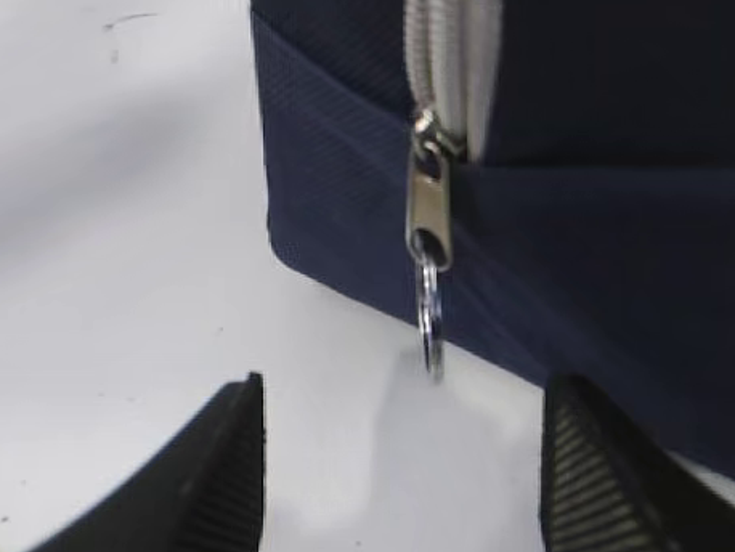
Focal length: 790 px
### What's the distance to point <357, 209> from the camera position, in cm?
16.7

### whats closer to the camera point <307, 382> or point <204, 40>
point <307, 382>

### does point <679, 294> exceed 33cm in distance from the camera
no

